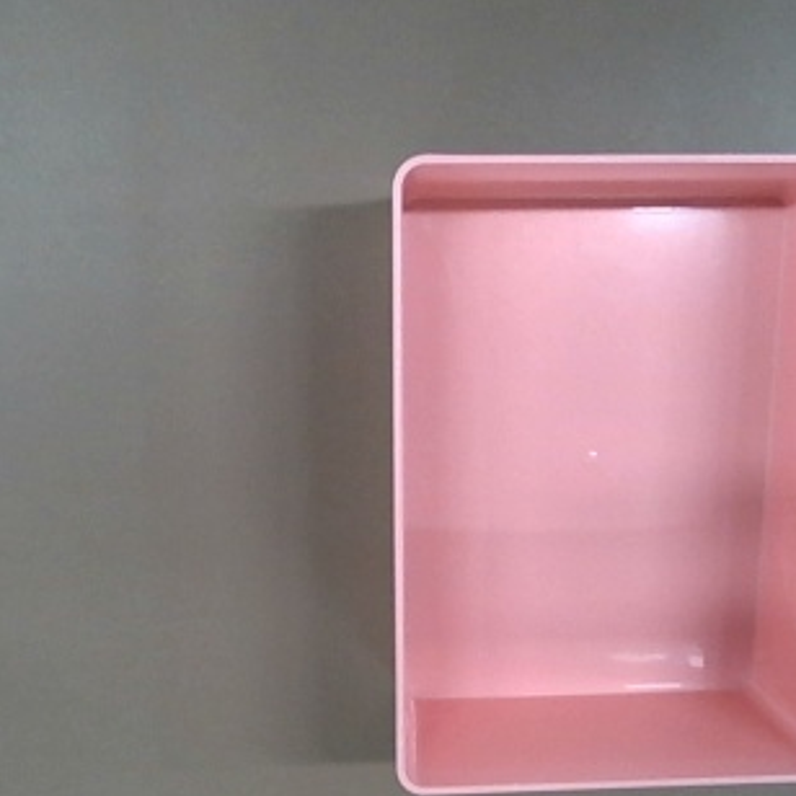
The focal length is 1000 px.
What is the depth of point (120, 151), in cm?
54.6
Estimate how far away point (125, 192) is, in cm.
55.1
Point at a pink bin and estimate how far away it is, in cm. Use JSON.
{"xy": [642, 339], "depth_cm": 58.0}
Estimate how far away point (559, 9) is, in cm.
54.0
